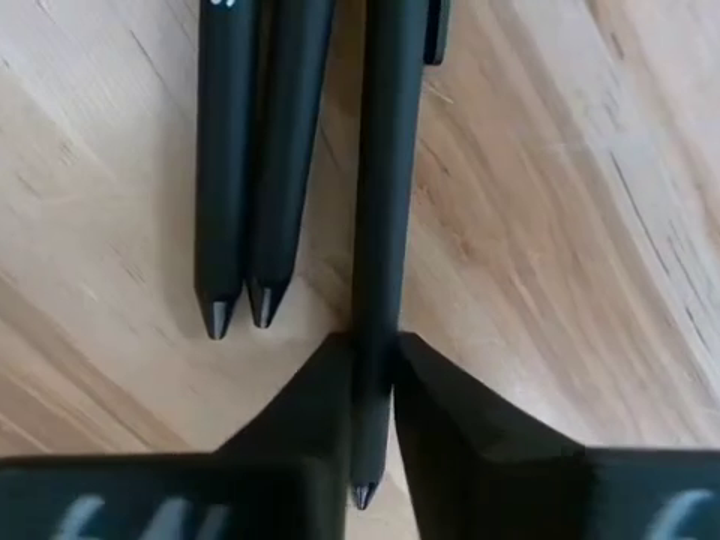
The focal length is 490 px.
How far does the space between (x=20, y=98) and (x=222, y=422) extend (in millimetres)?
76

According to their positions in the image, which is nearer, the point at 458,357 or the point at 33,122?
the point at 33,122

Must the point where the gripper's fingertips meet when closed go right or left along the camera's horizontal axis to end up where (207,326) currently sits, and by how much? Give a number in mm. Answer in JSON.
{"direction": "left", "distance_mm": 34}

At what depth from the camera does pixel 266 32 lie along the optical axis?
3.00 inches

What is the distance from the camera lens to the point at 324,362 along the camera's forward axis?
0.286ft

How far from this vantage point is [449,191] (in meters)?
0.091

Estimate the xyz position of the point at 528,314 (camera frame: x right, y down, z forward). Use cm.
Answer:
(3.5, 0.9, 10.2)

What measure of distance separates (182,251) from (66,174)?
0.081ft

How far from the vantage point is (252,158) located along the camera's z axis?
0.081m

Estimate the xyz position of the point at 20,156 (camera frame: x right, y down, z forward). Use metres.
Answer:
(-0.062, -0.021, 0.083)

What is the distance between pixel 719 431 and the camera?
11.8 cm

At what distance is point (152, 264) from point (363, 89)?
0.053 meters

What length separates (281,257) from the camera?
8.6 centimetres

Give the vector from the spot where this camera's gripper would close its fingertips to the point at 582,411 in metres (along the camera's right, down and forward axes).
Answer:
(0.048, 0.014, 0.004)

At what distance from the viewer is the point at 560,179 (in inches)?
3.59

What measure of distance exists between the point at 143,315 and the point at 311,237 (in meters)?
0.040

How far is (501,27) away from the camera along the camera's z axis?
0.080 m

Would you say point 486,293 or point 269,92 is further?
point 486,293

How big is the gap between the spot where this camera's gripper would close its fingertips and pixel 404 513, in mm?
47

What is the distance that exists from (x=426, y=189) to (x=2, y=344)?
0.094 metres

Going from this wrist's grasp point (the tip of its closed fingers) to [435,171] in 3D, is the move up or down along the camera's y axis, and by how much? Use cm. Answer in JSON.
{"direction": "up", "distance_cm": 3.7}

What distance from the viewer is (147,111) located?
8.2 cm

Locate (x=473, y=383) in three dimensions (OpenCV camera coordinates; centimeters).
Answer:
(1.8, 1.8, 8.0)

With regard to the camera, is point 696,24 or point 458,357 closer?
point 696,24
